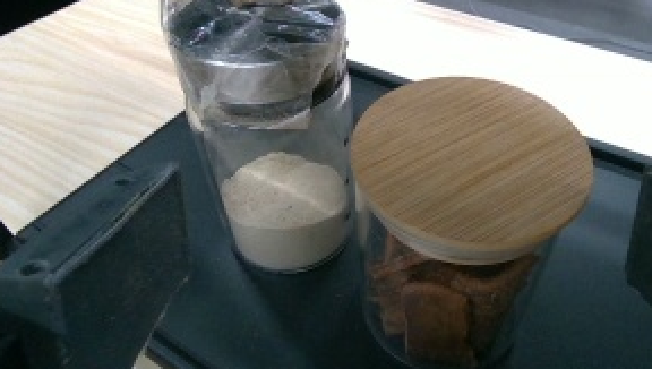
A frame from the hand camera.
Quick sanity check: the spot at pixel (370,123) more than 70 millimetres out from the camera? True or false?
true
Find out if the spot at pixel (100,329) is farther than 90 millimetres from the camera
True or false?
false
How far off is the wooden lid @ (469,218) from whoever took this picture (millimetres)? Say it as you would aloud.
one hundred twenty-two millimetres
